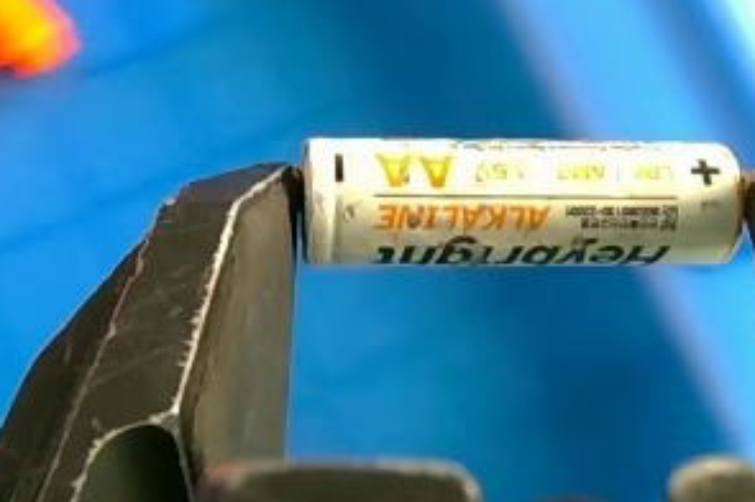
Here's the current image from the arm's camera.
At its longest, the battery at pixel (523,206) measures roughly two inches.
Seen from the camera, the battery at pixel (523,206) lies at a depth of four inches.
